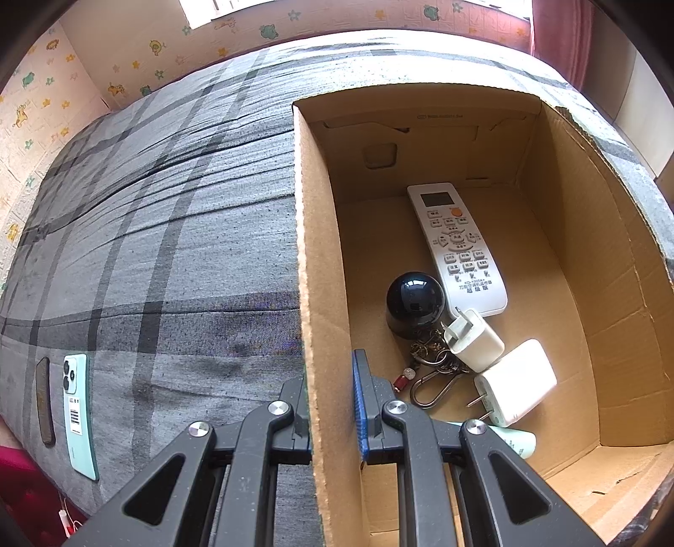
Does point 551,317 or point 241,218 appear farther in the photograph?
point 241,218

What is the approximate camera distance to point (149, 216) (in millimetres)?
278

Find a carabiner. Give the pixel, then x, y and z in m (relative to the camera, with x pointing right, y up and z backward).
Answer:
[436, 374], at (0.070, -0.057, -0.161)

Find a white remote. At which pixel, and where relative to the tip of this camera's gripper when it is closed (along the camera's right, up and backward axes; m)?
(455, 248), offset (0.091, 0.066, -0.044)

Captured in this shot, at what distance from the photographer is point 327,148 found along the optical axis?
18.0cm

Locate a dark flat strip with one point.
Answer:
[44,400]

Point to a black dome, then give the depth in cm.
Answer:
[415, 301], 15.0 cm

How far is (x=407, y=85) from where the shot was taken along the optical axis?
0.441ft

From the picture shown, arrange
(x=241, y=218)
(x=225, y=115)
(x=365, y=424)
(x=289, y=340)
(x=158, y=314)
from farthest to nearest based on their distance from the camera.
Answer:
(x=225, y=115), (x=241, y=218), (x=158, y=314), (x=289, y=340), (x=365, y=424)

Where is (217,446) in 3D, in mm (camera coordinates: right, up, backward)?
(-35, -47, -64)

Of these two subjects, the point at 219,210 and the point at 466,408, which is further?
the point at 219,210

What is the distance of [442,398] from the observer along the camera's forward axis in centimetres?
15.6

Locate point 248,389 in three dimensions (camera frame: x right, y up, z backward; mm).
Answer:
(-63, -73, -177)

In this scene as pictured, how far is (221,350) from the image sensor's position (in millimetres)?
193

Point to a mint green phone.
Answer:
[78,415]

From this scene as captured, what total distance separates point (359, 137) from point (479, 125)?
0.105 meters

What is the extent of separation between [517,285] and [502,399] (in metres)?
0.101

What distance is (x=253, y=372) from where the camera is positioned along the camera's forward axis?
0.182 m

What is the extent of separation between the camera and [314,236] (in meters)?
0.102

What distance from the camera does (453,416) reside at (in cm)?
15.0

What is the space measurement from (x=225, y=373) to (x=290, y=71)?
1.885 ft

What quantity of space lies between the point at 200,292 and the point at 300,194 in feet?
0.537
